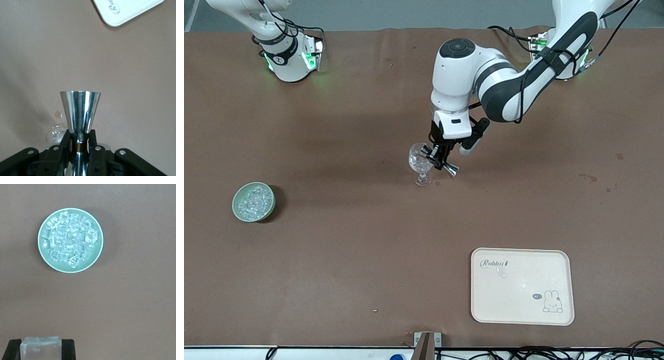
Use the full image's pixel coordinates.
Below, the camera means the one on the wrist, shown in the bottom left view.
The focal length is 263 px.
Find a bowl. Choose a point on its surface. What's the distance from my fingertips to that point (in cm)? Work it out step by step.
Where the fingertips would meet: at (41, 353), depth ~ 16.4 cm
Bowl: at (44, 245), depth ~ 55.4 cm
Ahead = object depth - fingertip depth = 55.4 - 16.4 = 39.0 cm
Right of the fingertips ~ -1.9 cm
Down from the fingertips ~ -8.6 cm
Straight-line distance = sqrt(ahead**2 + right**2 + down**2) = sqrt(39.0**2 + (-1.9)**2 + (-8.6)**2) = 40.0 cm
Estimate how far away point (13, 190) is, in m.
0.57
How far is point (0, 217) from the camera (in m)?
0.58
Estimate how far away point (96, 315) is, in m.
0.62
